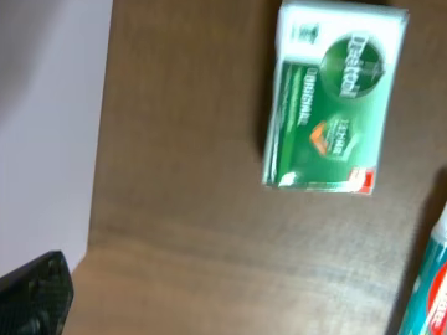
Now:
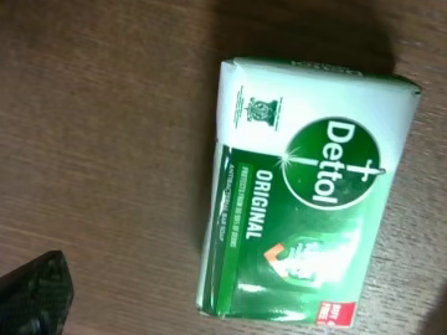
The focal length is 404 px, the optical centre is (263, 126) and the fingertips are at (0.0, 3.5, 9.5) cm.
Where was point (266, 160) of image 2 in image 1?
[310, 68]
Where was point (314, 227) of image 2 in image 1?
[343, 113]
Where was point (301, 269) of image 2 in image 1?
[334, 146]
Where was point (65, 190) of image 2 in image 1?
[164, 114]
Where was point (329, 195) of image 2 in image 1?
[351, 90]
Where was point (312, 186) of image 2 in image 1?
[340, 85]
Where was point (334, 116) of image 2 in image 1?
[353, 34]
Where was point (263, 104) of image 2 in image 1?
[308, 29]
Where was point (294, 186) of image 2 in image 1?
[328, 85]
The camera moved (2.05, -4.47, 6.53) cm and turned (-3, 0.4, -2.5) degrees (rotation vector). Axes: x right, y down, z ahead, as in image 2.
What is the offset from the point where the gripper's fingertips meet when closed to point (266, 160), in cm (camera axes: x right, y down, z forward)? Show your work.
Match in image 1: (310, 68)
Lens distortion: small
Corrected for the turn = (310, 68) rotated by (3, -0.4, 2.5) degrees = (311, 48)
Parallax in y = 48 - 160 = -112 px
Pixels from centre = 48 - 126 = -78 px
Depth = (focal length * move down - pixels from centre * move ahead) / parallax = (404 * (-4.47) - (-78) * 6.53) / (-112) = (-1805.88 - (-509.34)) / (-112) = -1296.54 / (-112) = 11.6 cm
Right of the camera = (x - centre x) * depth / focal length = (266 - 263) * 11.6 / 404 = 0.1 cm
Down from the camera = (y - centre y) * depth / focal length = (160 - 126) * 11.6 / 404 = 1.0 cm
Offset = (right, down, depth) - fingertips = (0.1, 1.0, 11.6) - (0.0, 3.5, 9.5) = (0.1, -2.5, 2.1) cm
Would the fingertips close on that exact spot? no
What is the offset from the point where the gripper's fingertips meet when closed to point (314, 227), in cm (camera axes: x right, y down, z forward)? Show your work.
Match in image 1: (343, 113)
Lens distortion: small
Corrected for the turn = (343, 113) rotated by (3, -0.4, 2.5) degrees = (341, 95)
Parallax in y = 95 - 227 = -132 px
Pixels from centre = 95 - 126 = -31 px
Depth = (focal length * move down - pixels from centre * move ahead) / parallax = (404 * (-4.47) - (-31) * 6.53) / (-132) = (-1805.88 - (-202.43)) / (-132) = -1603.45 / (-132) = 12.1 cm
Right of the camera = (x - centre x) * depth / focal length = (314 - 263) * 12.1 / 404 = 1.5 cm
Down from the camera = (y - centre y) * depth / focal length = (227 - 126) * 12.1 / 404 = 3.0 cm
Offset = (right, down, depth) - fingertips = (1.5, 3.0, 12.1) - (0.0, 3.5, 9.5) = (1.5, -0.5, 2.6) cm
Would the fingertips close on that exact spot? no
